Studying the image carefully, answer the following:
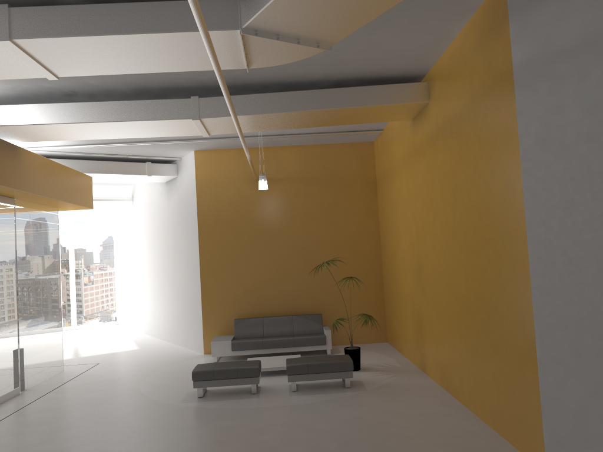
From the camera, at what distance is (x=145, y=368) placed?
1020cm

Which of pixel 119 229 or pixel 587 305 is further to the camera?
pixel 119 229

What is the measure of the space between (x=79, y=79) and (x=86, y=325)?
12.8m

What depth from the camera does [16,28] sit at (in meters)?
4.67

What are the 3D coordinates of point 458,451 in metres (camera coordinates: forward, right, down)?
(5.18, 1.56, 2.24)

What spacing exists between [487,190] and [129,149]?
8.05 meters

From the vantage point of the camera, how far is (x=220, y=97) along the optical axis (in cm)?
730

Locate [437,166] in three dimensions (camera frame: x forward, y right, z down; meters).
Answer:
(7.20, 1.87, -0.82)

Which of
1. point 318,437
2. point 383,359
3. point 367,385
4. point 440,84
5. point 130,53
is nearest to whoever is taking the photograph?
point 130,53

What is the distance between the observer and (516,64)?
4.73m

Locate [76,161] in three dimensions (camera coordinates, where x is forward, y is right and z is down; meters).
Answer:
(11.40, -4.92, -1.41)

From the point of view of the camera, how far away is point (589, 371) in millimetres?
4223

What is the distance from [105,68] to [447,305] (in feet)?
16.8

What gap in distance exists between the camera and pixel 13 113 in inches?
283

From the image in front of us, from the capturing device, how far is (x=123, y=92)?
24.4 feet

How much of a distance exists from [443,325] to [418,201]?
2030mm

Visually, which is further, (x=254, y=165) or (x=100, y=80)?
(x=254, y=165)

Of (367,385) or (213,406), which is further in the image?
(367,385)

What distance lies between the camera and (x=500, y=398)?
548 centimetres

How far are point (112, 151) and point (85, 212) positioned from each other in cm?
757

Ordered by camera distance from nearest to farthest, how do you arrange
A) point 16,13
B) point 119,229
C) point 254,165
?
point 16,13 < point 254,165 < point 119,229

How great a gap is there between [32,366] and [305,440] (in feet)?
19.4

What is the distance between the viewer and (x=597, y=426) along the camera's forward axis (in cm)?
418
